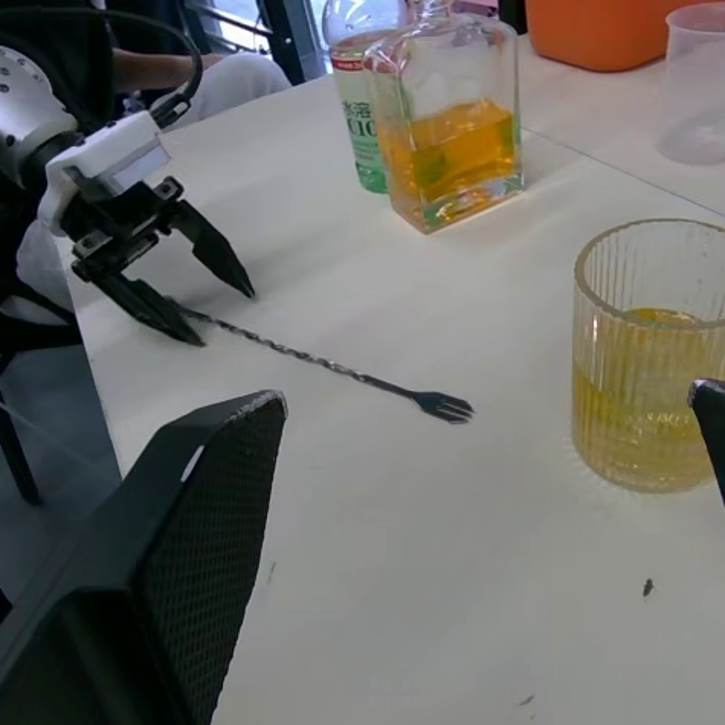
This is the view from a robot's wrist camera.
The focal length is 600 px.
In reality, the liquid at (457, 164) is 9.5 cm wide.
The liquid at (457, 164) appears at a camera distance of 41.2 cm.
